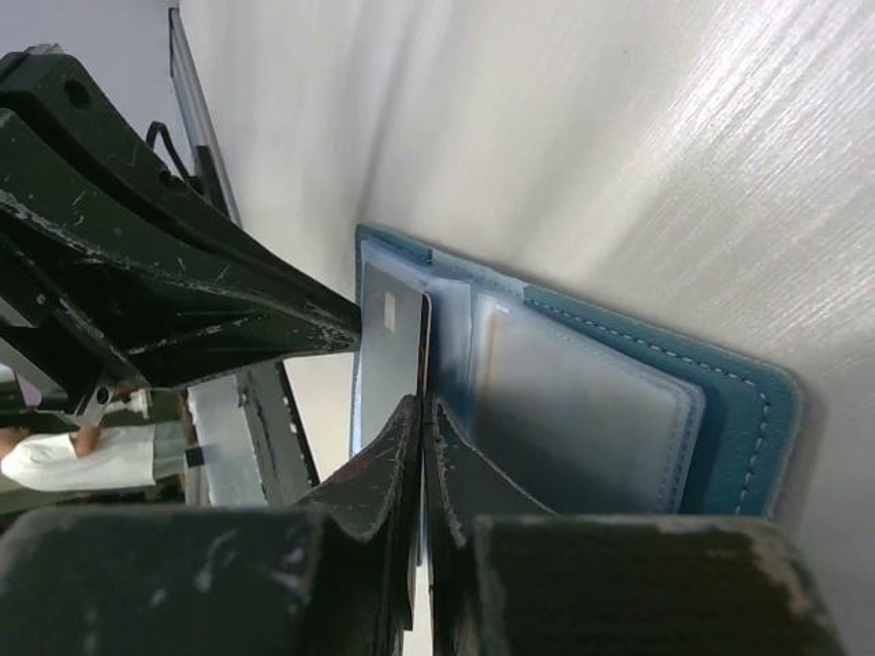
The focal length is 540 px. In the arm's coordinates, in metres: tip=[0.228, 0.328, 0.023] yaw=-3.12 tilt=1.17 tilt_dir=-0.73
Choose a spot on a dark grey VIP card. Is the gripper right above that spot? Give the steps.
Dark grey VIP card: at (397, 310)
Where the gripper would land: (458, 398)
Offset right in the picture ~ -0.020 m
Offset up in the picture ~ 0.023 m
Picture right, in the arm's axes = (cos(yaw), sin(yaw)) = (cos(-3.12), sin(-3.12)) = (-1.000, -0.022)
Picture up, in the arm's axes = (-sin(yaw), cos(yaw)) = (0.022, -1.000)
Move = offset right * picture right + offset up * picture up = -0.020 * (-1.000, -0.022) + 0.023 * (0.022, -1.000) = (0.021, -0.023) m
New position = tip + move = (0.228, 0.328) + (0.021, -0.023) = (0.249, 0.305) m
Distance to move = sqrt(0.021**2 + (-0.023)**2) = 0.031 m
Lined up (within 0.02 m)? 0.031 >= 0.02, so no
